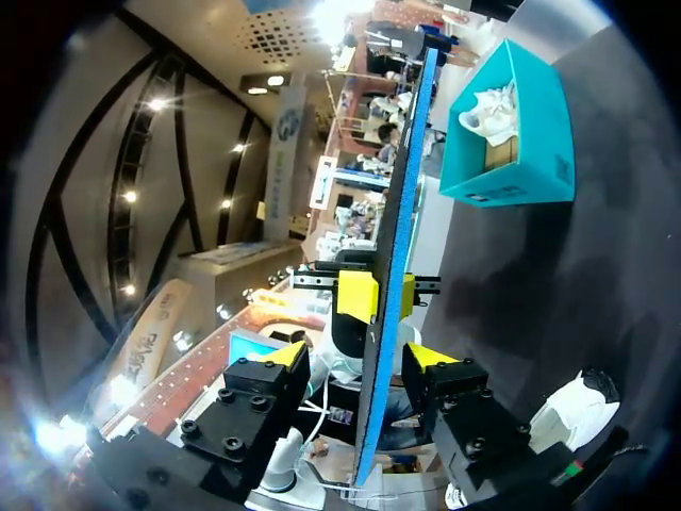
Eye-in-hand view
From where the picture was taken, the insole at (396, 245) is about 0.08 metres away.
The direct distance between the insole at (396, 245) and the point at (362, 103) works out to 6.78 metres.
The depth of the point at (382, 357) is 0.07 metres.
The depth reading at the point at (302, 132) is 5.63 metres.
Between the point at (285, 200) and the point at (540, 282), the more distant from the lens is the point at (285, 200).
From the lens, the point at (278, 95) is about 4.81 metres away.
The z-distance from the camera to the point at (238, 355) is 1.37 metres.
